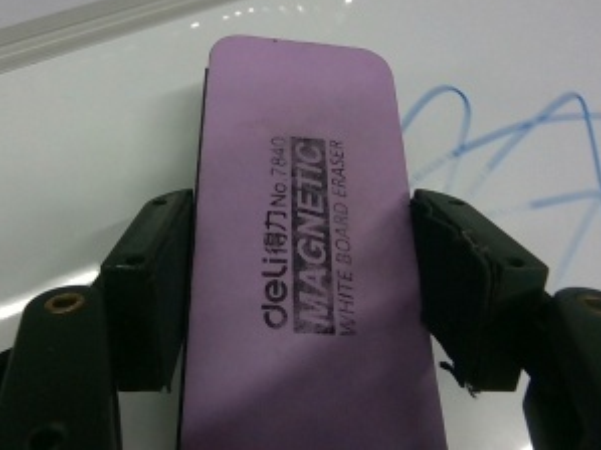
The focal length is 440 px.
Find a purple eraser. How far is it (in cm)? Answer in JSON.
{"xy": [310, 376], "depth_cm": 7.7}
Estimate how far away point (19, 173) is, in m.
0.13
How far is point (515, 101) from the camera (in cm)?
15.6
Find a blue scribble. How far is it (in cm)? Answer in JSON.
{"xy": [501, 139], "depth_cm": 14.8}
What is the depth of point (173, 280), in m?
0.08
